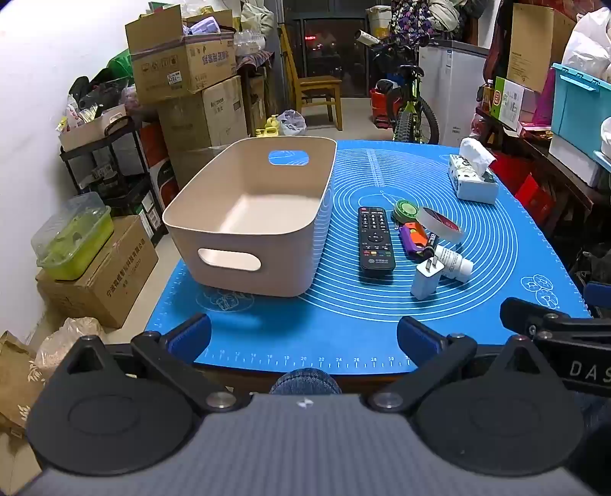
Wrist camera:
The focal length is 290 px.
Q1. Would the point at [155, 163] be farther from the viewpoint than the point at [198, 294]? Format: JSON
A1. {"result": true}

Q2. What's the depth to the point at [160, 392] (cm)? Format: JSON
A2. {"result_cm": 5.7}

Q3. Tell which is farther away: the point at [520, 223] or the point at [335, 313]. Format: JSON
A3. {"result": "point at [520, 223]"}

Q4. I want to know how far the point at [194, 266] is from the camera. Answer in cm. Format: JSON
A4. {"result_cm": 35.4}

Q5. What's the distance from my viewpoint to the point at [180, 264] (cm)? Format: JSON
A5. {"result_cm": 42.8}

